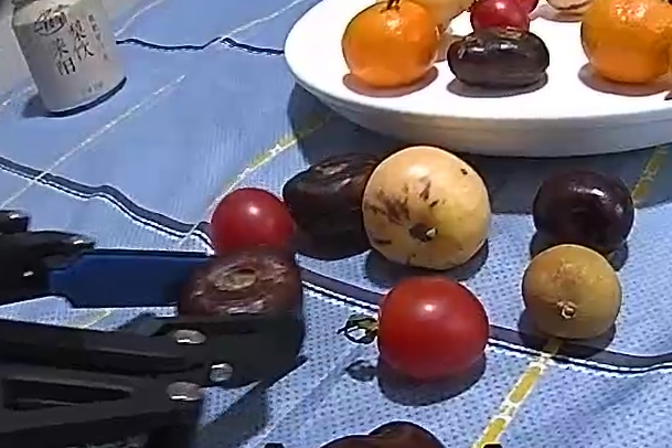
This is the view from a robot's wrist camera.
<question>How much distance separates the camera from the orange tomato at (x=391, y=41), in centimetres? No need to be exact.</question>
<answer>30 centimetres</answer>
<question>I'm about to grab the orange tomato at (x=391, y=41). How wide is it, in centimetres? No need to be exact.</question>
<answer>5 centimetres</answer>
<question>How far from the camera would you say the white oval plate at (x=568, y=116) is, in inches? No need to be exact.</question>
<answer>8 inches</answer>
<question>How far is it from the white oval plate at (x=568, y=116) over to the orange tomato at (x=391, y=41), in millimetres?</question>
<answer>117 millimetres</answer>
